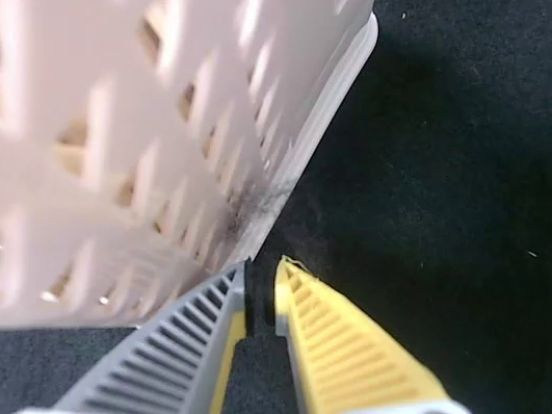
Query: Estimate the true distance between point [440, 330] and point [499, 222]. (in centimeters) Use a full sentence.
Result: Taking depth into account, point [440, 330] and point [499, 222] are 4.2 centimeters apart.
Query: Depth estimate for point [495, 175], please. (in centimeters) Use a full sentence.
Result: Point [495, 175] has a depth from the camera of 16.5 centimeters.
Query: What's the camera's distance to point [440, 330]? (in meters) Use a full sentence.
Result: Point [440, 330] is at a depth of 0.153 meters.
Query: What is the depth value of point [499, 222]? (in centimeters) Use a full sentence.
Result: The camera is separated from point [499, 222] by 16.1 centimeters.
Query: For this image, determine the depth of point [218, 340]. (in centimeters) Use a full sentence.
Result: Point [218, 340] has a depth from the camera of 10.3 centimeters.
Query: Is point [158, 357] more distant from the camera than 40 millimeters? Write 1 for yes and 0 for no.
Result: 1
